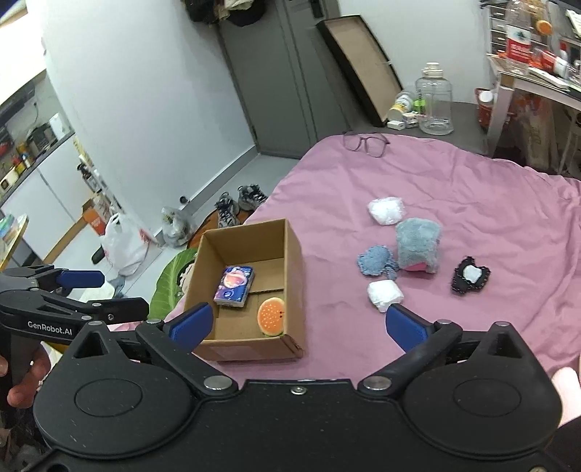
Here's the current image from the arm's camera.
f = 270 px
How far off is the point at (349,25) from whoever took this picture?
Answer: The depth is 79.2 centimeters.
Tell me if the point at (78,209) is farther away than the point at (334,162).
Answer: Yes.
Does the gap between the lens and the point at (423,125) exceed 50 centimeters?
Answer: Yes.
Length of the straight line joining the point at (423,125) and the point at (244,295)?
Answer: I get 75.7 centimeters.
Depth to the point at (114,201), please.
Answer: 136.5 centimeters or so.
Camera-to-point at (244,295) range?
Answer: I'd say 44.0 centimeters.
